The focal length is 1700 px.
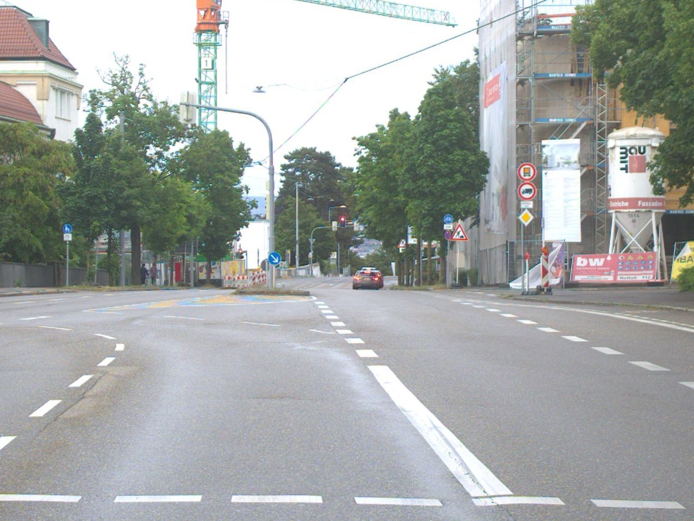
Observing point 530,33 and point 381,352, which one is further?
point 530,33

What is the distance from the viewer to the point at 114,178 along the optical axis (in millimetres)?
77517

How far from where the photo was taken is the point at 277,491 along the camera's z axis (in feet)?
33.6

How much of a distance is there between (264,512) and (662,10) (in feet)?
130

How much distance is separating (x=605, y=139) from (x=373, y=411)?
206 feet

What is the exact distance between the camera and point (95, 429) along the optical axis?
13.5 metres

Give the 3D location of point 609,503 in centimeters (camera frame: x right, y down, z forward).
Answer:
(156, 143, 1015)

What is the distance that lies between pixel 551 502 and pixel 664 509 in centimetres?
65

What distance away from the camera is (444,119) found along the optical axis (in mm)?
77439

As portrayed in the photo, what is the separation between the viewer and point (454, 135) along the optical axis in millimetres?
75912

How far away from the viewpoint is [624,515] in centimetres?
965

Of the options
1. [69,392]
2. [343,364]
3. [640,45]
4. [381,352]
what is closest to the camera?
[69,392]

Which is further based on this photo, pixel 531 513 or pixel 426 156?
pixel 426 156

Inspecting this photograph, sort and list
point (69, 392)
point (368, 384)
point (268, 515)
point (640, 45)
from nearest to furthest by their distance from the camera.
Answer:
1. point (268, 515)
2. point (69, 392)
3. point (368, 384)
4. point (640, 45)

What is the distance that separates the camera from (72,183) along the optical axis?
7743 cm

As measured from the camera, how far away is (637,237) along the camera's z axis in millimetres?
76816

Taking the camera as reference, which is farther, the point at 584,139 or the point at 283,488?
the point at 584,139

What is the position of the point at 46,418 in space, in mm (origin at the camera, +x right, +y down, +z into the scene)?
(-2577, 1350, 14528)

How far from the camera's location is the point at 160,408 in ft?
50.3

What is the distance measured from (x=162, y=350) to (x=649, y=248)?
50.8 m

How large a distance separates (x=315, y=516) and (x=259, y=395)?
7201 millimetres

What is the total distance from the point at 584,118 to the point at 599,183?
3129 mm

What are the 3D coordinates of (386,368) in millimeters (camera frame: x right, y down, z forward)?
(470, 1283, 20393)
